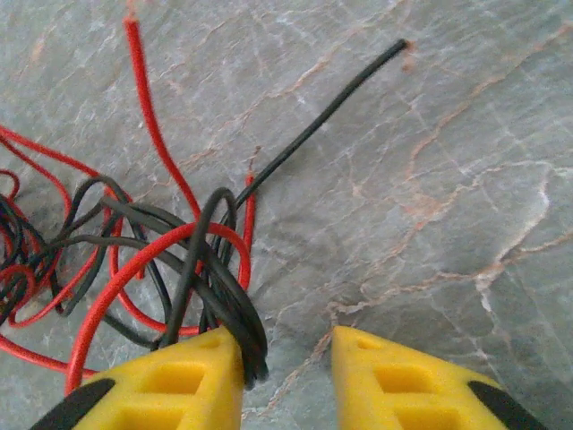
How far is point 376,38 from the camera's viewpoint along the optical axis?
0.130 m

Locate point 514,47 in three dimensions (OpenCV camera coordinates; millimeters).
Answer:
(70, -51, 108)

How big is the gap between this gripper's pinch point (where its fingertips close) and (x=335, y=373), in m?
0.013

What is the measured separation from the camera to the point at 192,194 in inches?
6.15

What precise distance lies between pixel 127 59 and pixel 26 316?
0.529 feet

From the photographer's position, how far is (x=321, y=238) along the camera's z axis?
0.418 feet

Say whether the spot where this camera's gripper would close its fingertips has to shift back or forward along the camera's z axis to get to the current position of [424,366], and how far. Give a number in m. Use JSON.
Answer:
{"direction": "back", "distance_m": 0.024}

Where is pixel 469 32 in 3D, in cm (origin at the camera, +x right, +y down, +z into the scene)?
(5.9, -5.9, 11.5)

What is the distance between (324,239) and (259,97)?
0.069 metres

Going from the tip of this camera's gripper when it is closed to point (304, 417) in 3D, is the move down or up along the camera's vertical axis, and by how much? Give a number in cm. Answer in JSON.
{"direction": "down", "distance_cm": 3.6}

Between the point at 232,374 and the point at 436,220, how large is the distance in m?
0.076

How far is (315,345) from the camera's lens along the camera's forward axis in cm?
12.2

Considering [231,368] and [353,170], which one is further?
[353,170]

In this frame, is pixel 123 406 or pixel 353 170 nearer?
pixel 123 406

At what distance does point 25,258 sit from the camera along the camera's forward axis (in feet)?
0.652

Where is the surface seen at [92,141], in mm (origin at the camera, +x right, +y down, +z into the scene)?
(-114, -41, 201)

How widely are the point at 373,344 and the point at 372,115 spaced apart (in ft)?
0.265

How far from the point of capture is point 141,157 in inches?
7.06

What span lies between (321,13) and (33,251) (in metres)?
0.199

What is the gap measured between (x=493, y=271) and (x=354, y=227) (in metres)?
0.044

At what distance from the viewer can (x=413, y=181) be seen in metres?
0.116

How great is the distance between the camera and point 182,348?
0.252 feet

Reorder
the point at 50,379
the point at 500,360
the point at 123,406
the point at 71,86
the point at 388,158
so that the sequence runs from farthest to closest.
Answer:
the point at 71,86
the point at 50,379
the point at 388,158
the point at 500,360
the point at 123,406

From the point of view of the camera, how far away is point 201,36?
0.566 feet

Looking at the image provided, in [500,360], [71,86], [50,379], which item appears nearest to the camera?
[500,360]

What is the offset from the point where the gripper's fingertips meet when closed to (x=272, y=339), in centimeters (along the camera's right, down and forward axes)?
(-0.7, 1.2, 3.7)

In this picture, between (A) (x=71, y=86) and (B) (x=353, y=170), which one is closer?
(B) (x=353, y=170)
